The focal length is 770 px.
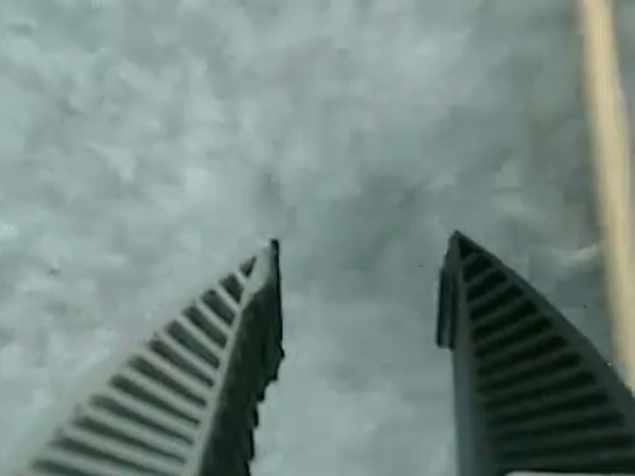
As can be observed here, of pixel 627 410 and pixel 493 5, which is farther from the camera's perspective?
pixel 493 5

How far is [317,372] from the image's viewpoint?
17.1 centimetres

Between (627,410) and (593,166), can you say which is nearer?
(627,410)

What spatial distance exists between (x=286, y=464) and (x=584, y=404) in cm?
9.1

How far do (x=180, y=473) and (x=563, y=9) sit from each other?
0.127 metres

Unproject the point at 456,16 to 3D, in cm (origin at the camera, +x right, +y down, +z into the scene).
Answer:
(3.0, -4.8, 16.4)

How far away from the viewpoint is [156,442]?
92mm

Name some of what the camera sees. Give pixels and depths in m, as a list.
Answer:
- loose chopstick (603,139): 0.166 m

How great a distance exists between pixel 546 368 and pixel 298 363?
0.078 m

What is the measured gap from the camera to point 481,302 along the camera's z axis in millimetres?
114

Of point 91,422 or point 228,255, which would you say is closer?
point 91,422

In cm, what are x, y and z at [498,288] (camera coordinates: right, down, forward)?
(2.7, 0.8, 11.6)

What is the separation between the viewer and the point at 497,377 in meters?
0.100

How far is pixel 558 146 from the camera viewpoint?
16.7 centimetres

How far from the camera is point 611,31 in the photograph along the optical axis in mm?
164

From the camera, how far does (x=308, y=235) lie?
0.555 feet

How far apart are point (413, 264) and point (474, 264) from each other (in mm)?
46

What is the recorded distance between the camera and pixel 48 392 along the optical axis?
172mm
